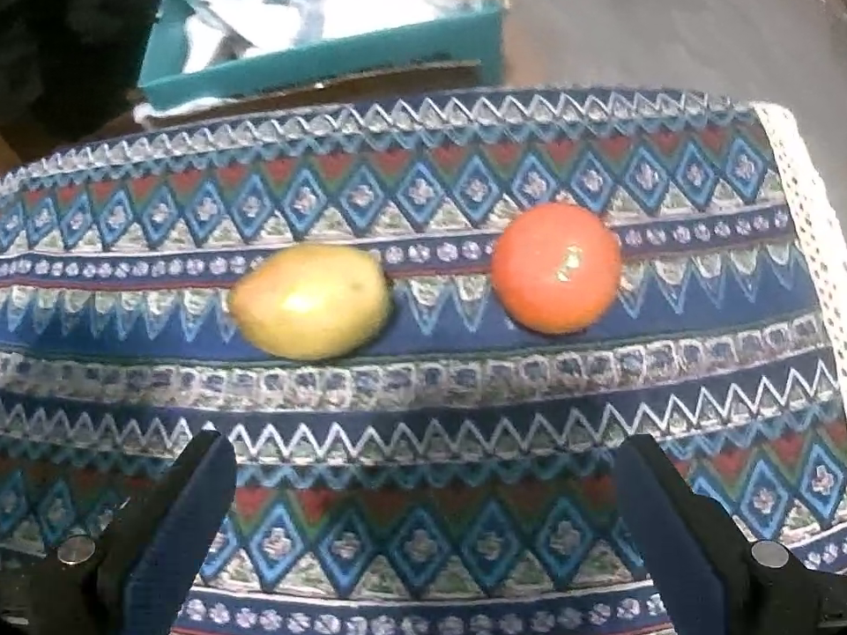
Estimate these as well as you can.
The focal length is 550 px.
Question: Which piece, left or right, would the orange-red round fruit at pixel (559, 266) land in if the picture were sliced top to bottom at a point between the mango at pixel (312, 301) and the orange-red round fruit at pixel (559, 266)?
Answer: right

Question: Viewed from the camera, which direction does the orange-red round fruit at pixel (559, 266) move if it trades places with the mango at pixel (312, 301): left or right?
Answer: left

